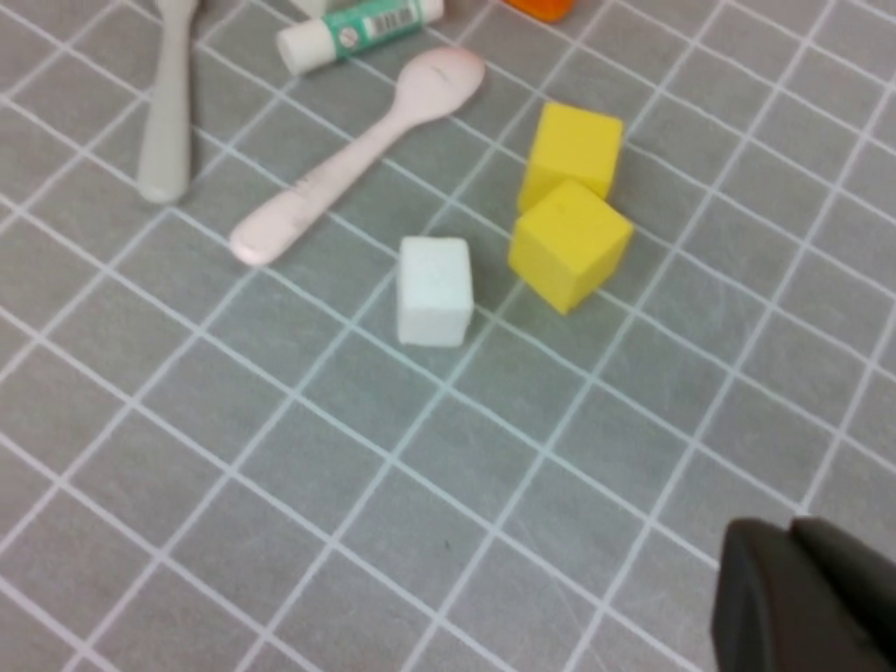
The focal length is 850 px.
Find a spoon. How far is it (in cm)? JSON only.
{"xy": [440, 80], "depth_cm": 41.0}
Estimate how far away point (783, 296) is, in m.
0.39
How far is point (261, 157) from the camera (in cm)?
39.7
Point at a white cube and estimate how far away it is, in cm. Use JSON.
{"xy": [434, 265], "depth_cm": 33.9}
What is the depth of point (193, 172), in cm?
39.0
